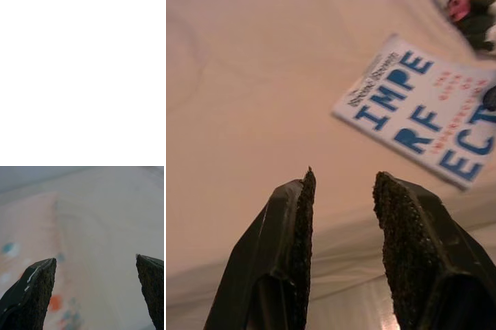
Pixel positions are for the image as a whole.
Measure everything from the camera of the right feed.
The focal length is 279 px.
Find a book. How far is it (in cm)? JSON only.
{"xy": [425, 110], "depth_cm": 36.5}
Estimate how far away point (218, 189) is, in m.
0.37
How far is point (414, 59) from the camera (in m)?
0.40
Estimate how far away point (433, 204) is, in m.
0.07
